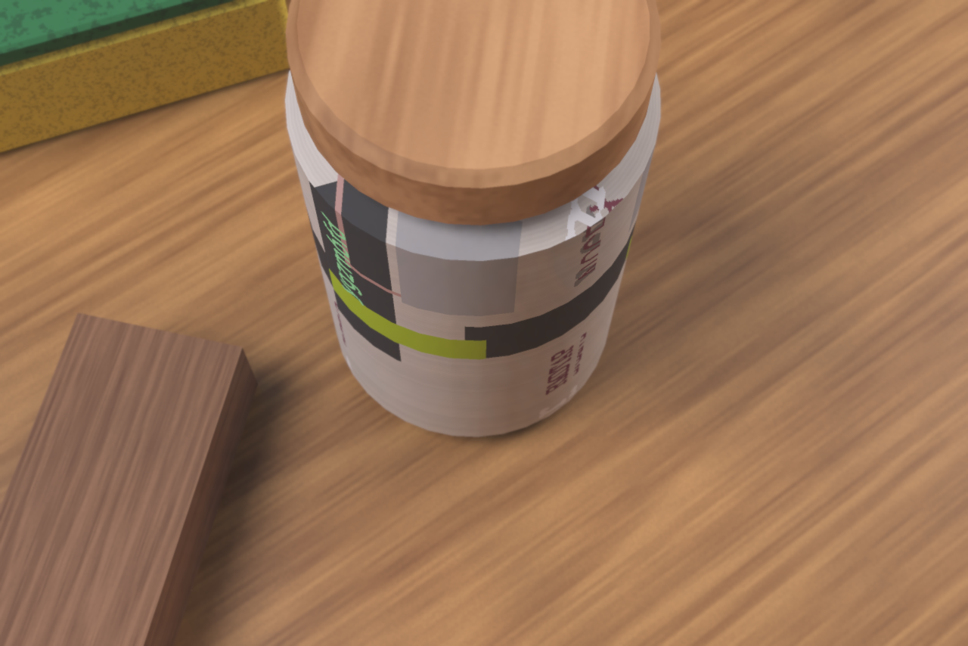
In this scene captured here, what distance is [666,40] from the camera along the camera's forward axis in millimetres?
322

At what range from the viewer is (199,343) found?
261mm

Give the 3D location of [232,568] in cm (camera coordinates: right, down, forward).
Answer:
(-5.4, 5.3, 26.2)

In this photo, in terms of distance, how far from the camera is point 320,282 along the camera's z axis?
29.1 centimetres

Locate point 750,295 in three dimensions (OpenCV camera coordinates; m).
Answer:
(0.064, -0.007, 0.291)

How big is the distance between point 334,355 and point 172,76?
8.3 cm

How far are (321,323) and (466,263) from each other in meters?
0.10

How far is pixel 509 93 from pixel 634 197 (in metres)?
0.03

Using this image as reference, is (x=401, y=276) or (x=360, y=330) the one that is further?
(x=360, y=330)

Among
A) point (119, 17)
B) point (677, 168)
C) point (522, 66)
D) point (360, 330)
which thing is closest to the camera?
point (522, 66)

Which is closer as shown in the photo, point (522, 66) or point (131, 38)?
point (522, 66)

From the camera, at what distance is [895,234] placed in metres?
0.30

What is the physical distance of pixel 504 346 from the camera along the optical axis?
8.85 inches

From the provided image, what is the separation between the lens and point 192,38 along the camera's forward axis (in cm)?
29.2

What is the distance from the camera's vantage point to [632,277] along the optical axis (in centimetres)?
29.2

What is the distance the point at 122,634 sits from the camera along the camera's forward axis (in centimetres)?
23.5

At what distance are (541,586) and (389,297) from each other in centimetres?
8.3

